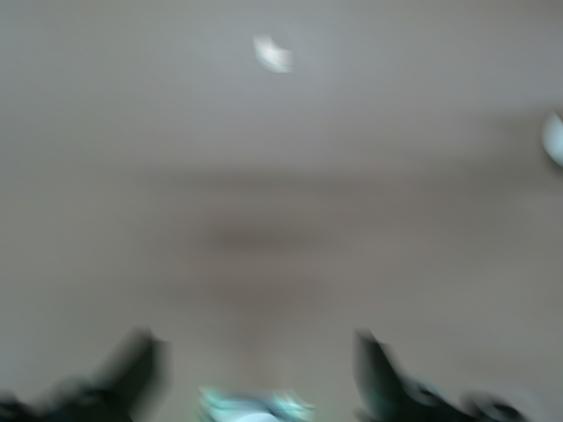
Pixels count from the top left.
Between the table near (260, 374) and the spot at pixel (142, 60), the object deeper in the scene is the table near (260, 374).
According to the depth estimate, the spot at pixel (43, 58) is forty-nine centimetres from the camera.
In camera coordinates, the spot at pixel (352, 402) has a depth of seventy-three centimetres.
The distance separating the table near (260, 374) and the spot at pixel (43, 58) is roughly sixty-six centimetres.
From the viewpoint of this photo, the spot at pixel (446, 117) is fifty-three centimetres away.
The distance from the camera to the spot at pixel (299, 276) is sixty-two centimetres.
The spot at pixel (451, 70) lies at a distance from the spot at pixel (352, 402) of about sixty-seven centimetres.
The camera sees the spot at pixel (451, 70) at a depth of fifty-one centimetres.
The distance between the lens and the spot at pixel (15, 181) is fifty-four centimetres.
